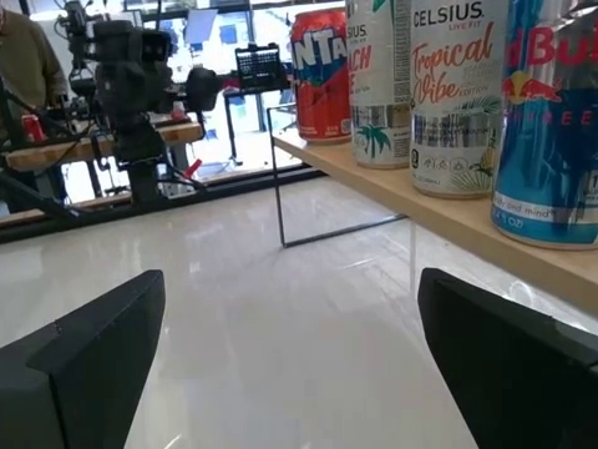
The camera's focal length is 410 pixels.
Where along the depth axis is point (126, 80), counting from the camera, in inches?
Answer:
That's 19.3 inches.
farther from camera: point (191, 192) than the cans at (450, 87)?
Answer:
Yep.
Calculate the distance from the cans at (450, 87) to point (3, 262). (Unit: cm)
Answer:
Best guess: 70.8 centimeters.
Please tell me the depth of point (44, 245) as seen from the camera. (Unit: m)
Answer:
Maybe 0.673 meters.
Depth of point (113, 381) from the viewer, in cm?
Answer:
The depth is 7.6 centimeters.
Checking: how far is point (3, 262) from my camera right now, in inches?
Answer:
Around 24.6 inches.
